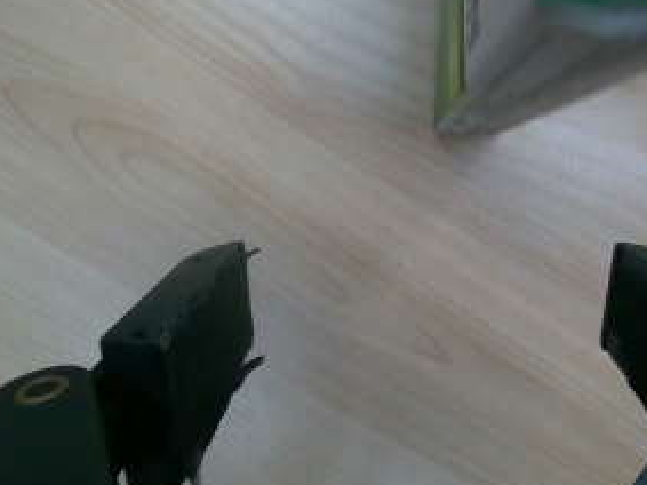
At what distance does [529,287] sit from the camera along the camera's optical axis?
193mm

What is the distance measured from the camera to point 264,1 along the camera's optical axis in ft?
0.624

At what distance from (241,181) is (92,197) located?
0.059 metres

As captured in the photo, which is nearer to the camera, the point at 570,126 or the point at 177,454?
the point at 177,454

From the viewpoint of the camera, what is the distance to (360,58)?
7.44 inches

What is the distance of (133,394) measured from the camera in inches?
2.74

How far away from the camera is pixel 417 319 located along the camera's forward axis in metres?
0.200

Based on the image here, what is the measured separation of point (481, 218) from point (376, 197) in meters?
0.043

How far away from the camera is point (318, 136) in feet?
0.638

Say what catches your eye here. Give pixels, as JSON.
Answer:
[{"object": "box", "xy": [545, 49]}]

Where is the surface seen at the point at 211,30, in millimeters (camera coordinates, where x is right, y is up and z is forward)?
(-41, 80, 194)

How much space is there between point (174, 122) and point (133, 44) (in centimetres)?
3.2

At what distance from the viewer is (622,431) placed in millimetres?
196

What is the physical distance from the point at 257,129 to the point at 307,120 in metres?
0.020

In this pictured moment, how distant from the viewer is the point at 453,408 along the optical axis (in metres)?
0.203

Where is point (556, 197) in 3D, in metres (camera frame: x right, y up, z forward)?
(0.093, 0.018, 0.187)

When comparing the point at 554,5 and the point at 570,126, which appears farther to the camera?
the point at 570,126

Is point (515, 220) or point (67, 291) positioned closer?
point (515, 220)
